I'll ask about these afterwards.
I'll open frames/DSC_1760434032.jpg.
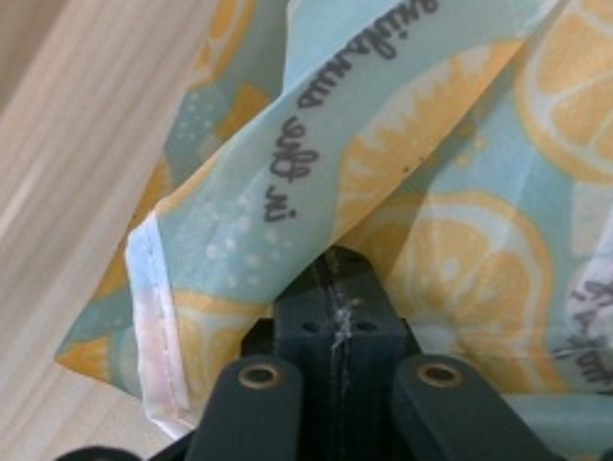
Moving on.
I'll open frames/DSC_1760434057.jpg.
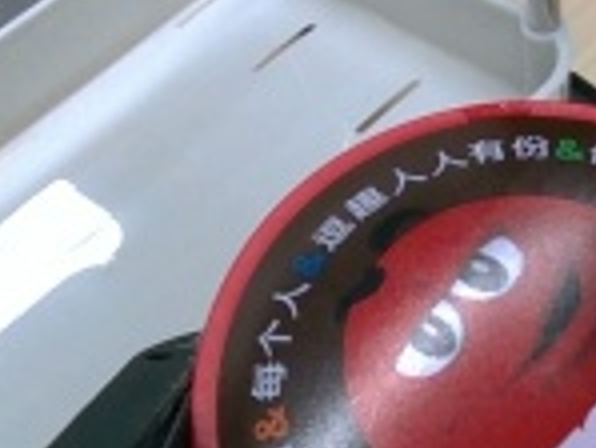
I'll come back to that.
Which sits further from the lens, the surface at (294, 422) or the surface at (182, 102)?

The surface at (182, 102).

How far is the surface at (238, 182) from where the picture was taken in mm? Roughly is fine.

349 millimetres.

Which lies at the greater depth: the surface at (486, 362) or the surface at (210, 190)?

The surface at (210, 190).

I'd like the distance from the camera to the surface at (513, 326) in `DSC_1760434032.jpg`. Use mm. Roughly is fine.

92 millimetres.

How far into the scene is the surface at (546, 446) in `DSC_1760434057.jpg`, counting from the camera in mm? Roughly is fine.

73 millimetres.

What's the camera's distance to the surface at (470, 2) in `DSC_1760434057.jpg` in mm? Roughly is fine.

325 millimetres.

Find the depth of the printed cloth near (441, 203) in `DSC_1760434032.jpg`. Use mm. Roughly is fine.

98 millimetres.

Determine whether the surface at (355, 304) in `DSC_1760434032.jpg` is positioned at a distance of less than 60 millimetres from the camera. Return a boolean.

False

